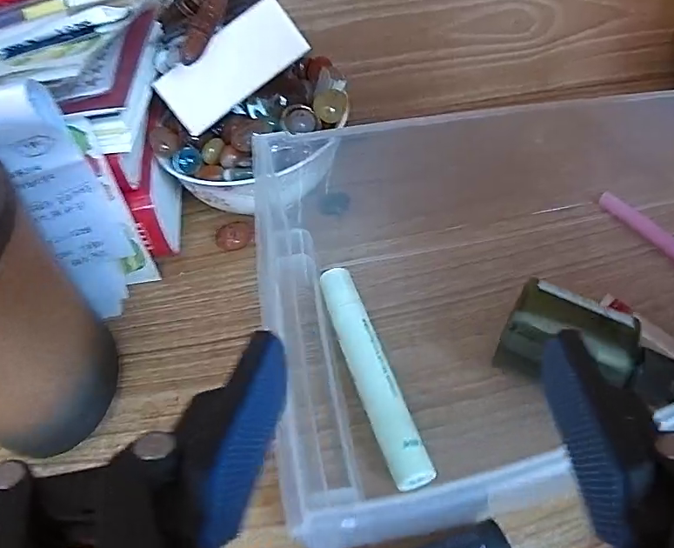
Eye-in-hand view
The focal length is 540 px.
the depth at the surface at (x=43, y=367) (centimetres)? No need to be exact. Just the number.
19
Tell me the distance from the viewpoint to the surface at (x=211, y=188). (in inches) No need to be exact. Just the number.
10
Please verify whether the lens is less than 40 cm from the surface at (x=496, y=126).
yep
